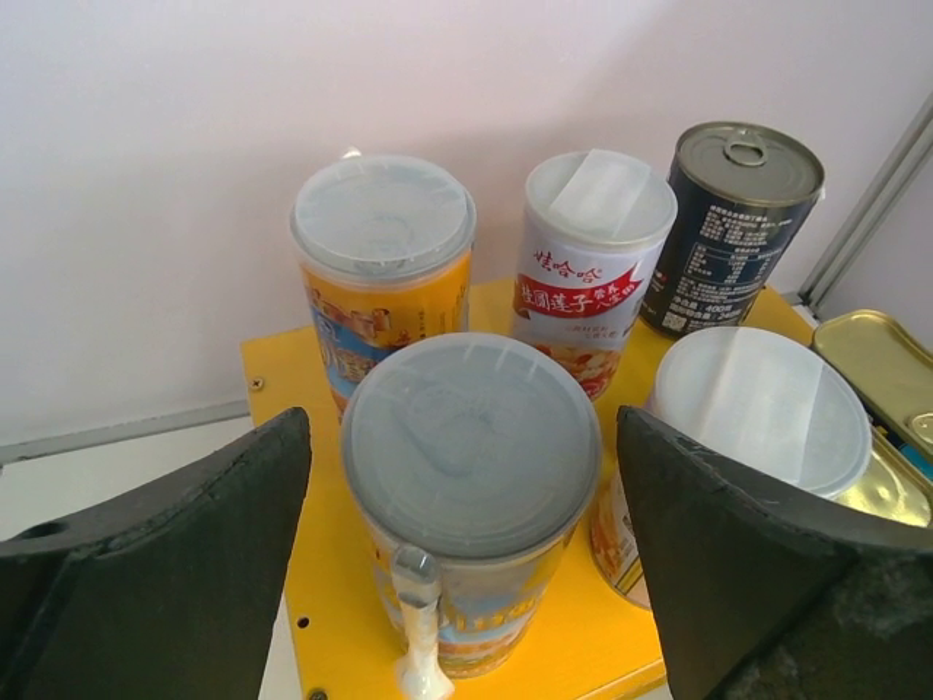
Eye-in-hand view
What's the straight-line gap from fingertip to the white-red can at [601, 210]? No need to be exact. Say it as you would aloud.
five inches

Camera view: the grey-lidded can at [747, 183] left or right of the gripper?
right

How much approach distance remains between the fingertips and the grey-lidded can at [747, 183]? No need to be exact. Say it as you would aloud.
seven inches

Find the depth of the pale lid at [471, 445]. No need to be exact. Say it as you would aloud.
five inches

